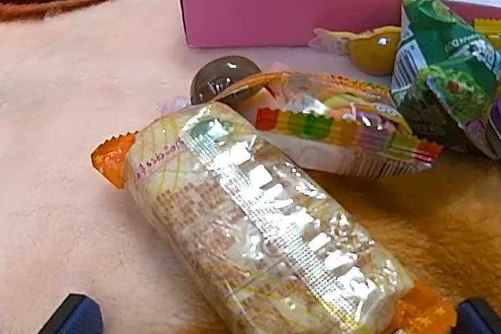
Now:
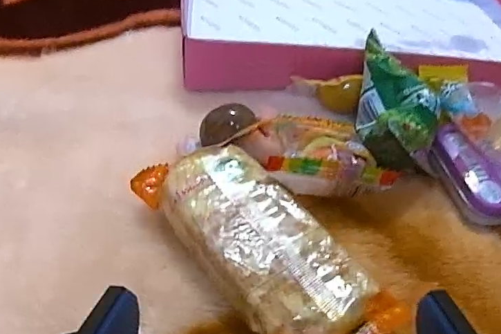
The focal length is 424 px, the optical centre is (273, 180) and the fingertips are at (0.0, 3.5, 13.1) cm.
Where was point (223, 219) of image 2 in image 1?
[197, 195]
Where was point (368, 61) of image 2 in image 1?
[406, 5]
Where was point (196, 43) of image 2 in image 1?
out of view
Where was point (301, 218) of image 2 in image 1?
[304, 189]
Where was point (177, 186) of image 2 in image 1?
[142, 156]
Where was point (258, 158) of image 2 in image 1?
[247, 115]
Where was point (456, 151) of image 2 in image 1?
out of view
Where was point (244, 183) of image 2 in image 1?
[227, 147]
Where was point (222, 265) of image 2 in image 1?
[194, 258]
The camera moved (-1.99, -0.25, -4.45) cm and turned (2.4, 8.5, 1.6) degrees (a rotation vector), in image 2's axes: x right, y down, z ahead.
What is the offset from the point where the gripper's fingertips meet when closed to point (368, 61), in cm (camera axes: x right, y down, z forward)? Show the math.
In image 1: (406, 5)
Lens distortion: too large to triangulate
Depth ≈ 19.2 cm
Right of the camera ≈ 4.5 cm
Down from the camera ≈ -5.7 cm
Offset = (right, down, depth) − fingertips = (4.5, -5.7, 19.2) − (0.0, 3.5, 13.1) = (4.5, -9.2, 6.1) cm
Between the fingers? no
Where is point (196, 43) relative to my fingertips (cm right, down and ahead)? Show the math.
In image 1: out of view, so can't triangulate
Depth ≈ 20.5 cm
Right of the camera ≈ -3.9 cm
Down from the camera ≈ -6.9 cm
Offset = (right, down, depth) − fingertips = (-3.9, -6.9, 20.5) − (0.0, 3.5, 13.1) = (-3.9, -10.4, 7.4) cm
Between the fingers? no
